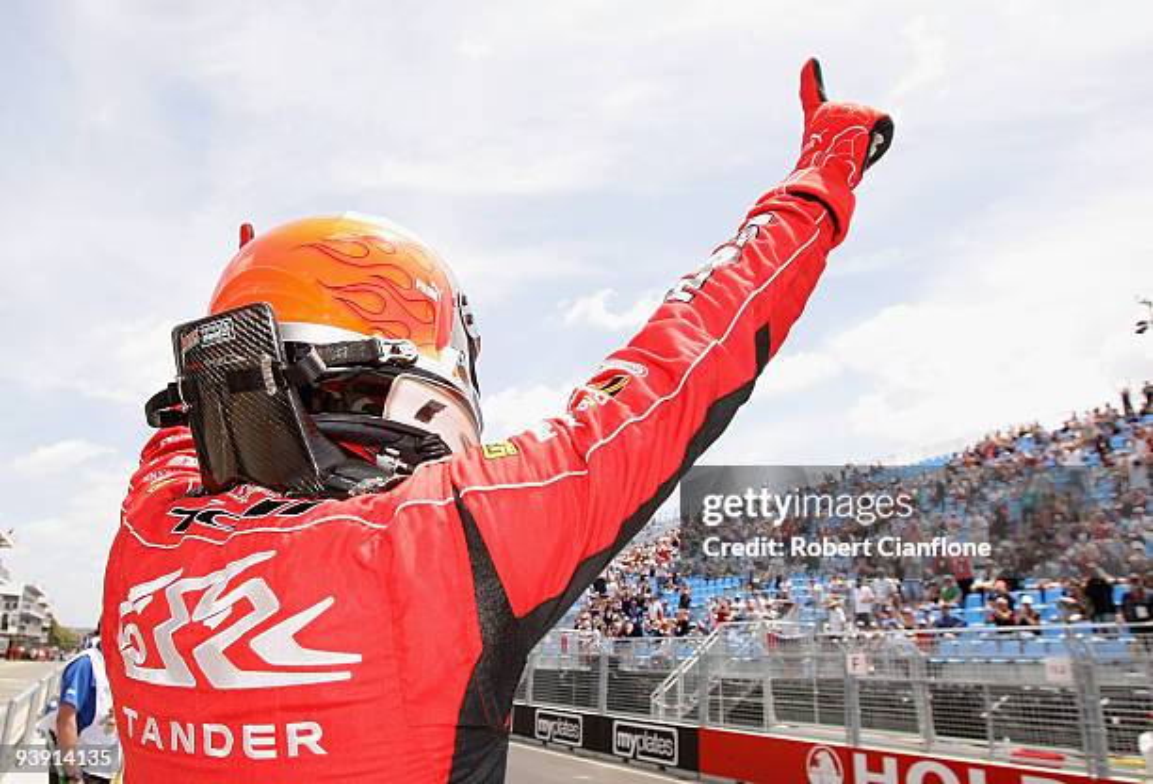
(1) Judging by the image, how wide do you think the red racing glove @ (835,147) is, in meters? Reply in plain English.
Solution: The red racing glove @ (835,147) is approximately 0.10 meters in width.
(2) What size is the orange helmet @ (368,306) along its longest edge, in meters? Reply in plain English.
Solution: The real-world length of the orange helmet @ (368,306) comes to approximately 0.31 meters.
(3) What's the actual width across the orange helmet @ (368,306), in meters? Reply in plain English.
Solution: The real-world width of the orange helmet @ (368,306) is close to 0.22 meters.
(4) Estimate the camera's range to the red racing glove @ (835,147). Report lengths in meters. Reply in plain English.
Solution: From the viewpoint of this photo, the red racing glove @ (835,147) is 1.74 meters away.
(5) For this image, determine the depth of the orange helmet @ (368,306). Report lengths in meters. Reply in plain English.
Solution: In camera coordinates, the orange helmet @ (368,306) has a depth of 1.62 meters.
